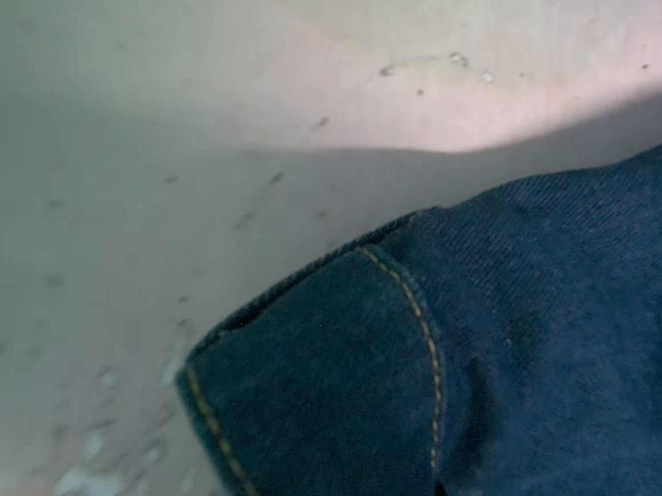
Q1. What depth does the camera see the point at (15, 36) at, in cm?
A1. ~10.1 centimeters

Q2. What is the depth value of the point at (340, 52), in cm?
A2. ~10.3 centimeters

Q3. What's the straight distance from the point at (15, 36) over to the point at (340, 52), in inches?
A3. ~2.7 inches

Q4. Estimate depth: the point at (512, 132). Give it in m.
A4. ~0.105 meters

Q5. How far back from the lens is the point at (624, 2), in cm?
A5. ~10.5 centimeters

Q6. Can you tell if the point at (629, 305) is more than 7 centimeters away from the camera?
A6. yes

